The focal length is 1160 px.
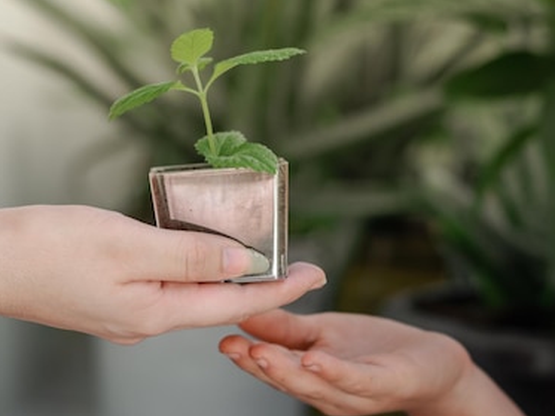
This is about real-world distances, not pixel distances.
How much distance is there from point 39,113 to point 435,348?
5.26 ft

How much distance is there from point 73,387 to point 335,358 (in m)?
1.59

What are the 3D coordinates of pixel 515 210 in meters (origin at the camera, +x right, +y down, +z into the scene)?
(0.35, 0.00, 1.72)

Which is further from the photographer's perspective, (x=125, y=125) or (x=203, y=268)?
(x=125, y=125)

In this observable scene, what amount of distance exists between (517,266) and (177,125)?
58cm

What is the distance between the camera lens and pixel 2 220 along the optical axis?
57 cm

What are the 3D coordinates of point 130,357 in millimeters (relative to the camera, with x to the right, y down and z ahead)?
(-229, 233, 1809)

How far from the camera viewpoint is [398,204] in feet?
5.77

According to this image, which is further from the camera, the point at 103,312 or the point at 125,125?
the point at 125,125

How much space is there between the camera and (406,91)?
6.47ft

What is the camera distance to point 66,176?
2.34 meters

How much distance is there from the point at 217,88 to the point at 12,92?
439 millimetres

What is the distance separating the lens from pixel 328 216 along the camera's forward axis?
1801 millimetres

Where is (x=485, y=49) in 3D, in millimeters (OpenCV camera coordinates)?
(388, -296, 2189)

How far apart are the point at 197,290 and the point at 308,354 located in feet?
0.30

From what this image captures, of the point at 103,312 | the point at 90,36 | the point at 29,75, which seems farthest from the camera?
the point at 29,75

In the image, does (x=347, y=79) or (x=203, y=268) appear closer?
(x=203, y=268)

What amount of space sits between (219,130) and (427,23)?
53 centimetres

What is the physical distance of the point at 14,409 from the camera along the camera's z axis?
206 centimetres

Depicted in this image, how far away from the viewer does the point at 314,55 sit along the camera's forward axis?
1.98 meters

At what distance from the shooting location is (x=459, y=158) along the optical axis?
2.20 meters

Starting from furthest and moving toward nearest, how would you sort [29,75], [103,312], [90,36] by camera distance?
[29,75] → [90,36] → [103,312]

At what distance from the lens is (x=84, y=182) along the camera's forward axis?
2.36 m
